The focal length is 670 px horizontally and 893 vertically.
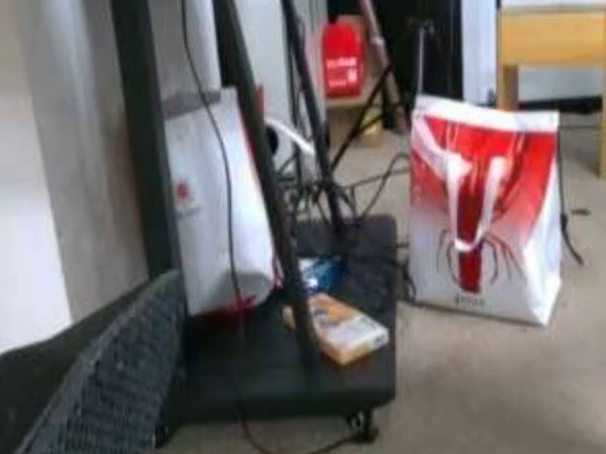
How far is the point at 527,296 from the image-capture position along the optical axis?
48.48 inches

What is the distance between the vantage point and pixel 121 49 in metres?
0.97

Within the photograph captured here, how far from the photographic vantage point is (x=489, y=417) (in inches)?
40.01

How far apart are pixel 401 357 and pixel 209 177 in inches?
16.43

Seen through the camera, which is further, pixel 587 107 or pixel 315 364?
pixel 587 107

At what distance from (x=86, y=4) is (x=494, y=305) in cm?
81.0

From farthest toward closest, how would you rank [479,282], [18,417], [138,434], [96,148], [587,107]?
[587,107] > [479,282] > [96,148] > [138,434] > [18,417]

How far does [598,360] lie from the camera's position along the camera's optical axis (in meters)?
1.11

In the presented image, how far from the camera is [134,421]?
109 millimetres

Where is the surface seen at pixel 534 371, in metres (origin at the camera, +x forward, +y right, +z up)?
(1.113, 0.405, -0.189)

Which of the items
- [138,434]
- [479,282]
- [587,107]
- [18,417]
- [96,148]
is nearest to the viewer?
[18,417]

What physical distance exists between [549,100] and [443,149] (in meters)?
1.68

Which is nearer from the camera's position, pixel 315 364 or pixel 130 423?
pixel 130 423

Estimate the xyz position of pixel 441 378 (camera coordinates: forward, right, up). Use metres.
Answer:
(1.135, 0.243, -0.198)

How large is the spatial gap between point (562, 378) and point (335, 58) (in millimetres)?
1565

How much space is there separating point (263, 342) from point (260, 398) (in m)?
0.14

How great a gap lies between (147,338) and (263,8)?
5.547ft

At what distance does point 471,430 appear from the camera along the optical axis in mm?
996

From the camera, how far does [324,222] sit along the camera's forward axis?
157.7 centimetres

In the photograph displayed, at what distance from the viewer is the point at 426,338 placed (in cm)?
125.2

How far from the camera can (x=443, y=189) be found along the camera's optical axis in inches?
49.82

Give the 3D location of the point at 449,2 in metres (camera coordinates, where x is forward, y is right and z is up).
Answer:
(2.686, 0.603, 0.689)
